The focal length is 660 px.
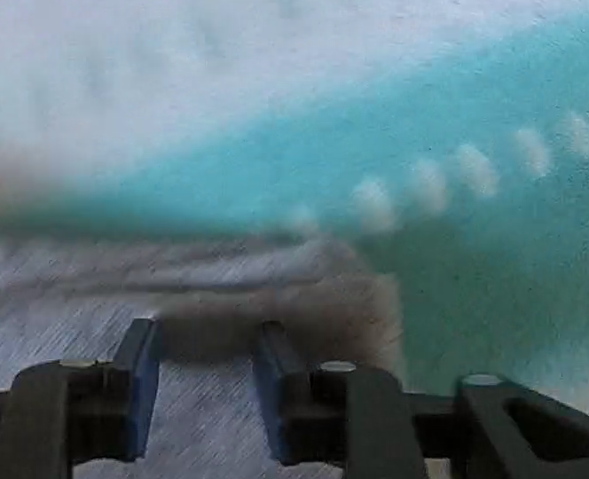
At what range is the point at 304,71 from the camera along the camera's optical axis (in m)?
0.191

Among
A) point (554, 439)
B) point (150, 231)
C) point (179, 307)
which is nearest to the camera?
point (554, 439)

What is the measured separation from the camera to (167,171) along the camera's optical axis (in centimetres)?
18.7

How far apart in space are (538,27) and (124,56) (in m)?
0.130

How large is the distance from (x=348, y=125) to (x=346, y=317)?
67 mm

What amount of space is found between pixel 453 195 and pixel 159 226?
0.082 meters

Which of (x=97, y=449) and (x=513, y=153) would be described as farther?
(x=513, y=153)

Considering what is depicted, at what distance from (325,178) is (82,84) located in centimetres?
8.3

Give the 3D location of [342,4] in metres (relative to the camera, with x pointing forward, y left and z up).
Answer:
(0.196, -0.016, 0.072)

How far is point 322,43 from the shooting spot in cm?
19.3

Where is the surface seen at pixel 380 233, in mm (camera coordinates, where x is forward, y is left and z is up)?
(175, -23, 1)

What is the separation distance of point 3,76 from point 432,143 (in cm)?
14.0

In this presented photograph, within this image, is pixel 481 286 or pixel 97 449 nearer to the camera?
pixel 97 449

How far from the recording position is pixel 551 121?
0.178 m

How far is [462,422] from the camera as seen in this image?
3.44 inches

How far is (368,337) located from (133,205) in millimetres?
83

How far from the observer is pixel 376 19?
193 mm

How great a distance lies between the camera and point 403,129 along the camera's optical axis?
0.182 m

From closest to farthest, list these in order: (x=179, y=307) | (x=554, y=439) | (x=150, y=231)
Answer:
1. (x=554, y=439)
2. (x=179, y=307)
3. (x=150, y=231)

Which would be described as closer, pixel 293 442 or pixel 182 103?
pixel 293 442

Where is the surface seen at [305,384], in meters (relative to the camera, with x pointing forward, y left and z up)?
(0.100, -0.002, -0.022)

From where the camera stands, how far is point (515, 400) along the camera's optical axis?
0.287ft

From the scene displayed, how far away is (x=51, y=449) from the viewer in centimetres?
7.0
